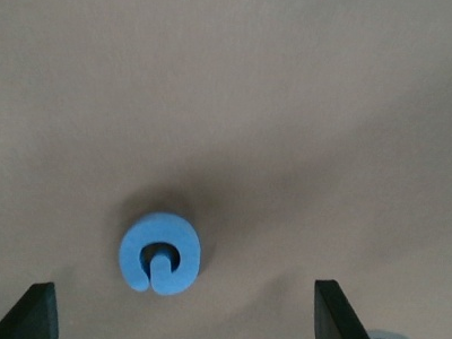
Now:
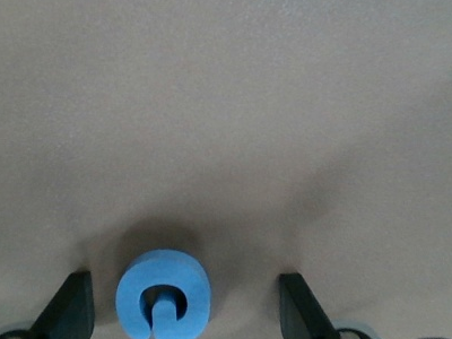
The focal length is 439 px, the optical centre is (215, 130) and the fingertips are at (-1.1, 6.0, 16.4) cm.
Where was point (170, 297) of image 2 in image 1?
[165, 253]
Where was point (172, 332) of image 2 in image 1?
[167, 283]
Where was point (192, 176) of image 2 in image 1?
[187, 150]
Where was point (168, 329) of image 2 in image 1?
[164, 280]
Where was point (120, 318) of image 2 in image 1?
[122, 271]
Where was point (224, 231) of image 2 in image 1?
[216, 196]
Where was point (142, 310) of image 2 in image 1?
[142, 263]
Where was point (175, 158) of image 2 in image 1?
[171, 135]
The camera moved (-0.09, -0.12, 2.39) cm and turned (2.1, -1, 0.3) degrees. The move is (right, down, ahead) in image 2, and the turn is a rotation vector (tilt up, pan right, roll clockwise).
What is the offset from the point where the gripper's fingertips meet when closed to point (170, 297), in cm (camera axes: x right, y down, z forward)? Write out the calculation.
Match in image 1: (165, 253)
Lens distortion: small
Corrected for the turn = (165, 253) rotated by (-2.1, 1, -0.3) degrees = (173, 271)
Parallax in y = 271 - 297 = -26 px
Pixels from centre = 271 - 130 = 141 px
Depth = (focal length × move down - pixels from centre × move ahead) / parallax = (439 × (-0.12) - 141 × 2.39) / (-26) = (-52.68 - 336.99) / (-26) = -389.67 / (-26) = 15.0 cm
Right of the camera = (x - centre x) × depth / focal length = (170 - 215) × 15.0 / 439 = -1.5 cm
Down from the camera = (y - centre y) × depth / focal length = (297 - 130) × 15.0 / 439 = 5.7 cm
Offset = (right, down, depth) - fingertips = (-1.5, 5.7, 15.0) - (-1.1, 6.0, 16.4) = (-0.4, -0.3, -1.4) cm
If I closed now, would that point be between the fingertips? yes
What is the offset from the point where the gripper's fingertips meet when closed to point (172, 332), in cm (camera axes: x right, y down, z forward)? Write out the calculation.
Match in image 1: (167, 283)
Lens distortion: small
Corrected for the turn = (167, 283) rotated by (-2.1, 1, -0.3) degrees = (175, 301)
Parallax in y = 301 - 332 = -31 px
Pixels from centre = 301 - 130 = 171 px
Depth = (focal length × move down - pixels from centre × move ahead) / parallax = (439 × (-0.12) - 171 × 2.39) / (-31) = (-52.68 - 408.69) / (-31) = -461.37 / (-31) = 14.9 cm
Right of the camera = (x - centre x) × depth / focal length = (172 - 215) × 14.9 / 439 = -1.5 cm
Down from the camera = (y - centre y) × depth / focal length = (332 - 130) × 14.9 / 439 = 6.9 cm
Offset = (right, down, depth) - fingertips = (-1.5, 6.9, 14.9) - (-1.1, 6.0, 16.4) = (-0.4, 0.9, -1.5) cm
If I closed now, would that point be between the fingertips? yes
